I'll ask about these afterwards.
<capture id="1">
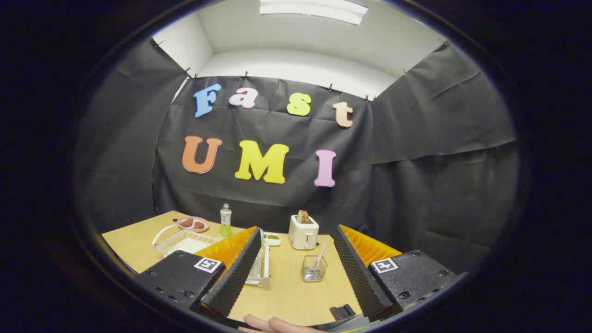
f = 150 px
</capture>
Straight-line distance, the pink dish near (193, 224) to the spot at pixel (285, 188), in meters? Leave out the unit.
0.691
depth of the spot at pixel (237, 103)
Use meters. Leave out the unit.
0.983
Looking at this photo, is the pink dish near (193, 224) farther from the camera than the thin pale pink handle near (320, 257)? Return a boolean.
true
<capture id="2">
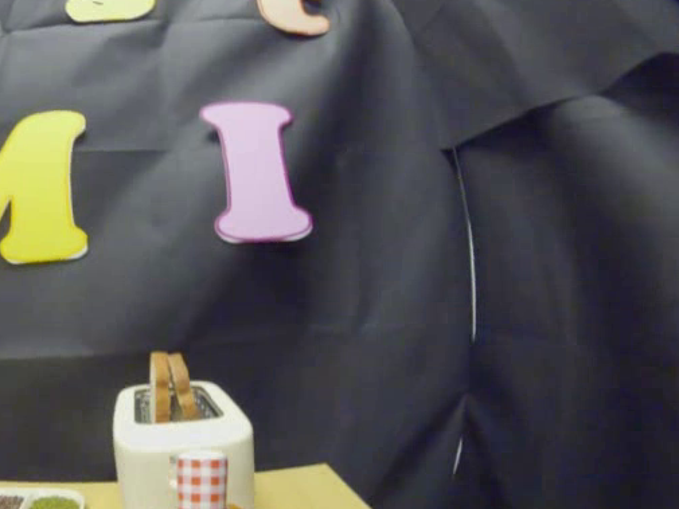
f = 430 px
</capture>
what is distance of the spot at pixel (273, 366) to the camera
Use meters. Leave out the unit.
0.682
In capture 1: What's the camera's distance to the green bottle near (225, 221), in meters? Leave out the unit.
0.689
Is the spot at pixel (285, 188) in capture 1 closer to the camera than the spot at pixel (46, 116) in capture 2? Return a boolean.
false
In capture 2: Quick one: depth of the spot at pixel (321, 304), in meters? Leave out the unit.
0.739
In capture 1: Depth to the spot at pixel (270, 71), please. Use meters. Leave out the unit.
1.065
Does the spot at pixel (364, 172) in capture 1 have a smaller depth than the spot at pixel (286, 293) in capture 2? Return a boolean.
false
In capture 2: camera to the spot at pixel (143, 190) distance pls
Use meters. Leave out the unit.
0.642
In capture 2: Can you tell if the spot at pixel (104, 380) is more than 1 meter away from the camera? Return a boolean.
false
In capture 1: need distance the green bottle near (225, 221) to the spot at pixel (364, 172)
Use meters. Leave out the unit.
1.074
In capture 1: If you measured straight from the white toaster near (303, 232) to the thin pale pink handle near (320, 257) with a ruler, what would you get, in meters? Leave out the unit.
0.225
